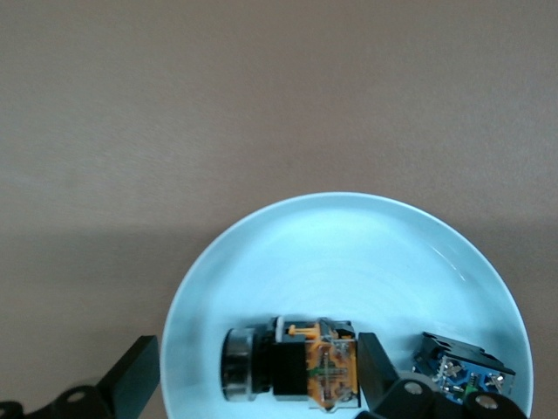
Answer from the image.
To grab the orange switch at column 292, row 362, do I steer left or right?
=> right
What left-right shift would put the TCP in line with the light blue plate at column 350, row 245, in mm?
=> right by 46 mm
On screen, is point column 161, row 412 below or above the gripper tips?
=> below
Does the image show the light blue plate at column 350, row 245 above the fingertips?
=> yes
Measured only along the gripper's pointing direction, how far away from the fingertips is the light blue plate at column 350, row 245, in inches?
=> 0.7 in
